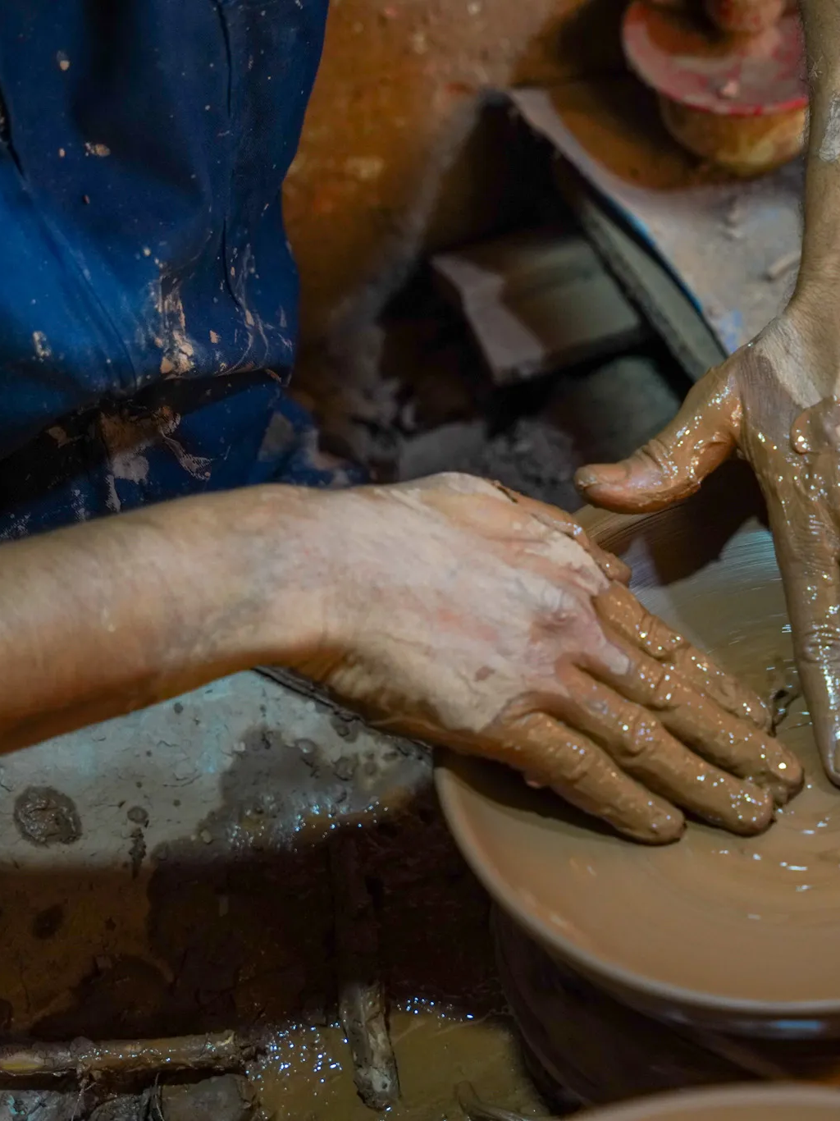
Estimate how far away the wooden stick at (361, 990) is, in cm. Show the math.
Edge pixels: (340, 836), (378, 1110)
Actual size ≈ 10.9 cm
Apparent size = √((378 - 340)² + (1110 - 836)²) = 277 px
Focal length ≈ 2510 px
Depth = focal length · actual size / apparent size = 2510 · 10.9 / 277 = 98.8 cm
